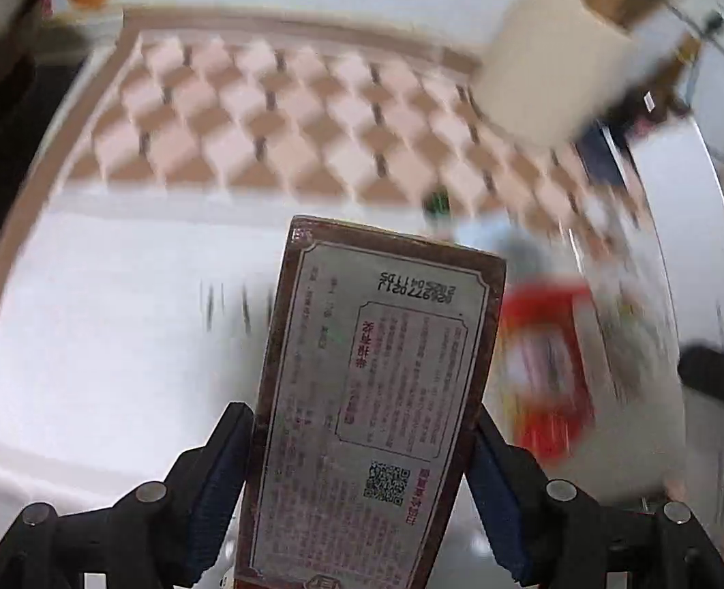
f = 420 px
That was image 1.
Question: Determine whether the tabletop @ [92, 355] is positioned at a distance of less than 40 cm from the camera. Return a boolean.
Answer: true

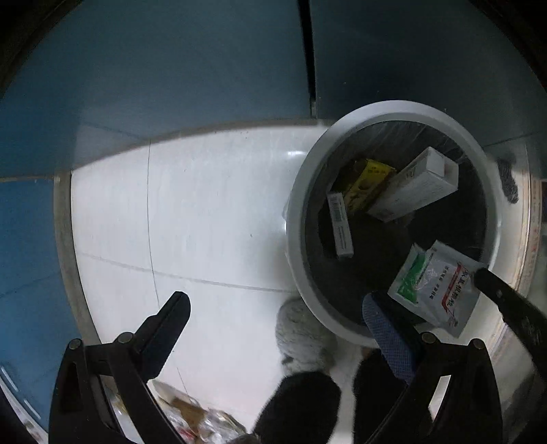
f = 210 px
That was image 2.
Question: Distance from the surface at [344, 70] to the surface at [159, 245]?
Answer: It's about 55.0 cm.

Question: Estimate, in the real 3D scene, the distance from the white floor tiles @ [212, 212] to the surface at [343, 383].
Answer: They're about 54.0 cm apart.

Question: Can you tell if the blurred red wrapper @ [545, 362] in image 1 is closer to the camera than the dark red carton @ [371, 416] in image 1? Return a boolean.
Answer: false

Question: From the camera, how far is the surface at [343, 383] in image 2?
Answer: 42.3 cm from the camera.

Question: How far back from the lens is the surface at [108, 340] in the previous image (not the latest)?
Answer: Roughly 26.8 cm.

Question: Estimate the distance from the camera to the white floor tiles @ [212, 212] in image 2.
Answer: I'd estimate 45.6 cm.

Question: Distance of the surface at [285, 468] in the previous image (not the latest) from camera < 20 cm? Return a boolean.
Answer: true

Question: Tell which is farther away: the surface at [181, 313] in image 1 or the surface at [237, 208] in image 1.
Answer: I'd go with the surface at [237, 208] in image 1.

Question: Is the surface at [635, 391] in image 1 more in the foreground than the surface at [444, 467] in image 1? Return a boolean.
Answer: false

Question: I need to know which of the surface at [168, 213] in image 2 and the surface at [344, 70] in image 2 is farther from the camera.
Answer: The surface at [168, 213] in image 2 is the farther one.

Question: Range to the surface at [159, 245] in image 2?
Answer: I'd estimate 50.0 cm.

